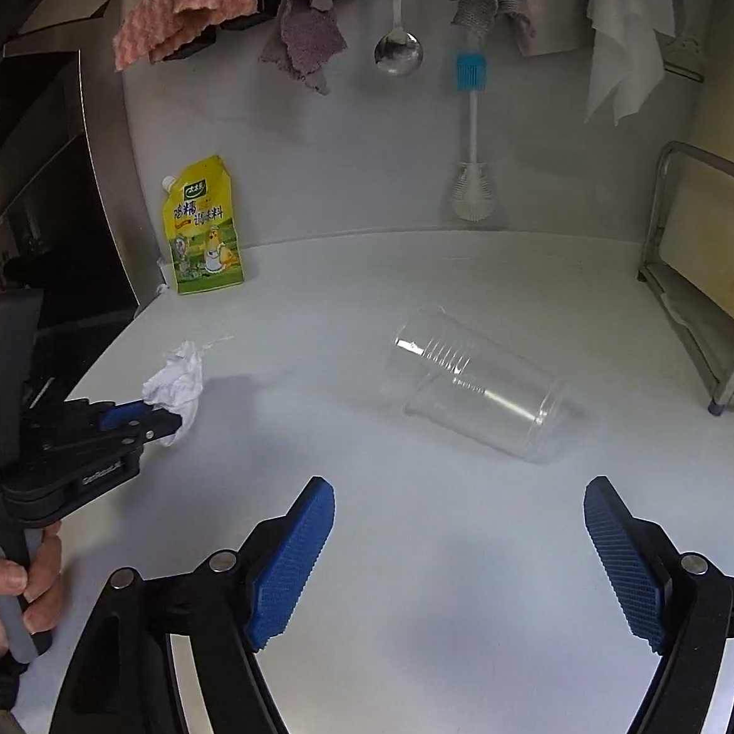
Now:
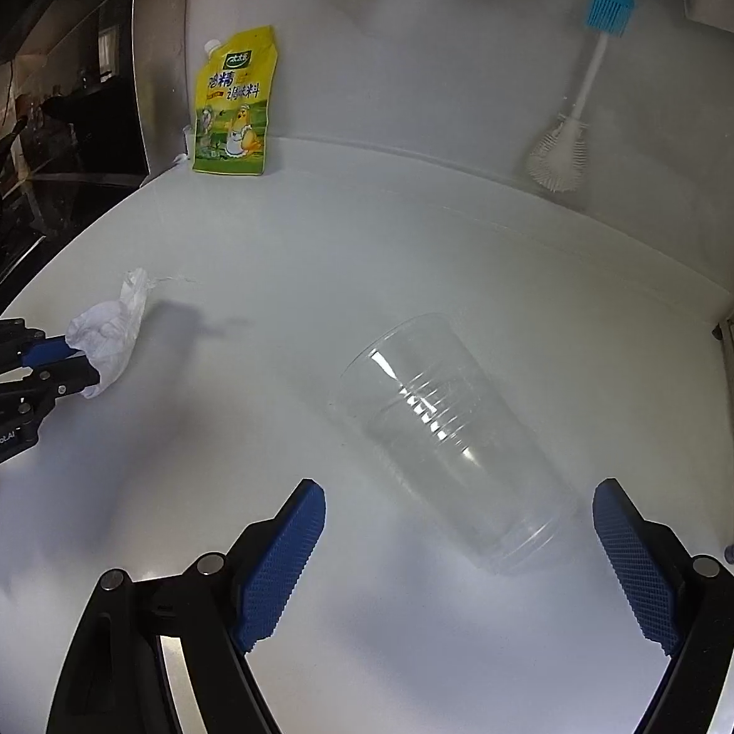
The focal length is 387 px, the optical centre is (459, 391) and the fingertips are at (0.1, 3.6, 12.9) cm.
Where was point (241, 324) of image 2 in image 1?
[287, 374]
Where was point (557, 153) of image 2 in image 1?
[470, 191]
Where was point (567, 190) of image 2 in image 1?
[486, 216]
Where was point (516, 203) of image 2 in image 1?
[453, 240]
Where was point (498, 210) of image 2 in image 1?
[441, 249]
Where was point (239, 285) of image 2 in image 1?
[271, 352]
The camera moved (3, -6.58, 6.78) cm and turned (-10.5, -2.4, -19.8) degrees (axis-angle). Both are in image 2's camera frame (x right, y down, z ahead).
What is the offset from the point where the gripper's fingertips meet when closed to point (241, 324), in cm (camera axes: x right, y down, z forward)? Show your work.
In image 1: (287, 374)
Lens distortion: too large to triangulate
Estimated depth ≈ 21.3 cm
Right of the camera ≈ -13.7 cm
Down from the camera ≈ -4.2 cm
Offset = (right, down, depth) − fingertips = (-13.7, -4.2, 21.3) − (0.1, 3.6, 12.9) = (-13.8, -7.8, 8.4) cm
Would the fingertips close on that exact spot? no
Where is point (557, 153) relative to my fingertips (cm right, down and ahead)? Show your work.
In image 1: (470, 191)
Lens distortion: too large to triangulate
Estimated depth ≈ 24.9 cm
Right of the camera ≈ 7.6 cm
Down from the camera ≈ -18.3 cm
Offset = (right, down, depth) − fingertips = (7.6, -18.3, 24.9) − (0.1, 3.6, 12.9) = (7.5, -21.9, 12.0) cm
Would the fingertips close on that exact spot? no
